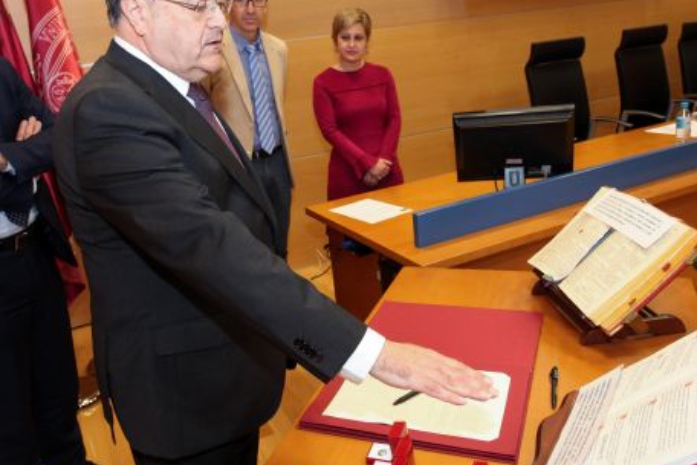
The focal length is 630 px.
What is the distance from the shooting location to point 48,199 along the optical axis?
1953 millimetres

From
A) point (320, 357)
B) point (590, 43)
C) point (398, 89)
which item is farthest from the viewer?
point (590, 43)

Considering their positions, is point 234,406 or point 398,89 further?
point 398,89

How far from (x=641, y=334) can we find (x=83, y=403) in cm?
235

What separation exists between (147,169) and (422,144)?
12.7 feet

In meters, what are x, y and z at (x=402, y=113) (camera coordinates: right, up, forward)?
(0.38, 0.85, 4.52)

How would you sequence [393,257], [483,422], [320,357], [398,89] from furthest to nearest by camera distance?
[398,89] → [393,257] → [483,422] → [320,357]

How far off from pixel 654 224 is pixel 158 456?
3.63ft

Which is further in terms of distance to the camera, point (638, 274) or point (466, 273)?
point (466, 273)

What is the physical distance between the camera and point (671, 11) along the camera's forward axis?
18.2ft

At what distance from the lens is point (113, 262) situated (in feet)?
3.56

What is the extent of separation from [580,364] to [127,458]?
6.10ft

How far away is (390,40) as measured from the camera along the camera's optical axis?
4.32 m

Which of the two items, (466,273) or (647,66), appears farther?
(647,66)

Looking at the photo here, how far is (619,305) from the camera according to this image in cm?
132

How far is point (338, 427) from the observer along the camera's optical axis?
1.15m

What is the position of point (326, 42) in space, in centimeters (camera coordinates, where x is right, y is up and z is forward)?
(-14, 123, 405)

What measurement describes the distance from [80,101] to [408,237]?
150 cm

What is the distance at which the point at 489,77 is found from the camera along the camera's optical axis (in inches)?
189

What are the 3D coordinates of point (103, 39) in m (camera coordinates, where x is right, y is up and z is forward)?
(-1.35, 1.06, 3.40)

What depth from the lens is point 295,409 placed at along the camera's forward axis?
2.70 metres

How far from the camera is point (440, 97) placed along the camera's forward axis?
4626 mm

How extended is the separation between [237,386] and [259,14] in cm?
212
